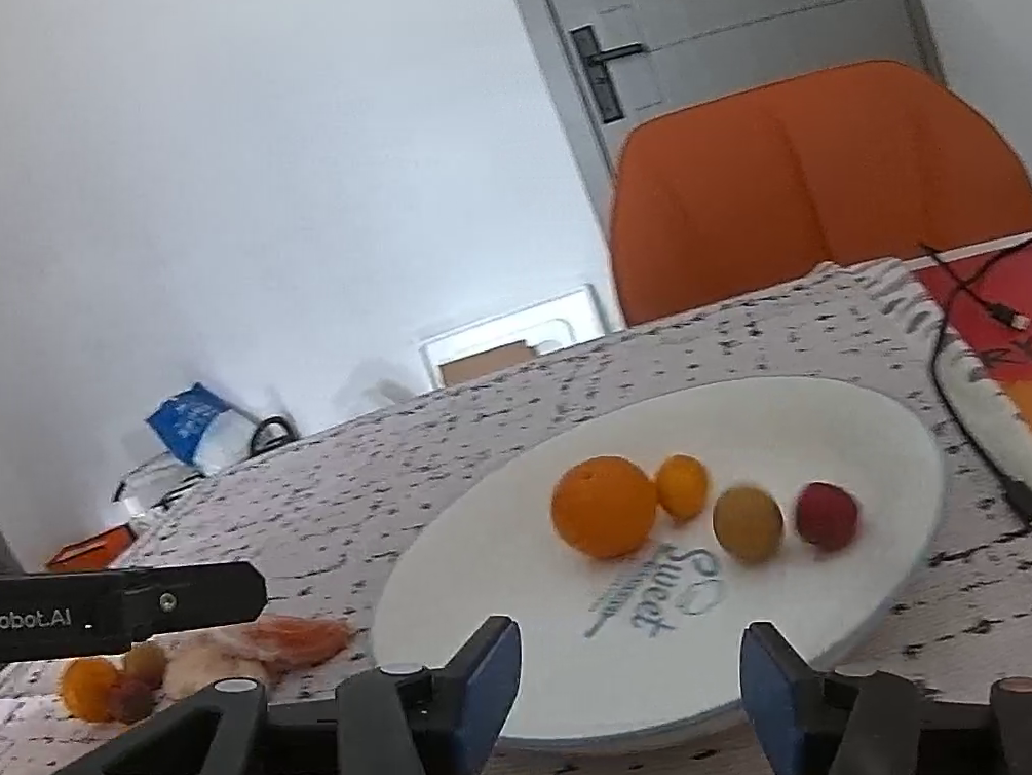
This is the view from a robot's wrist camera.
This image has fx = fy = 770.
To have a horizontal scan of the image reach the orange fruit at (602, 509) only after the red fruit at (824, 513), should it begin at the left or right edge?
right
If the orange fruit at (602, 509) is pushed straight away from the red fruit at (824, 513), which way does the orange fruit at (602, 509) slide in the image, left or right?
left
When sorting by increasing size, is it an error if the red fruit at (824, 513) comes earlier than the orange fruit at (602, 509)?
no
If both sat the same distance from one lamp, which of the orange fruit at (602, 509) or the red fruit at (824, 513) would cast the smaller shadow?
the red fruit
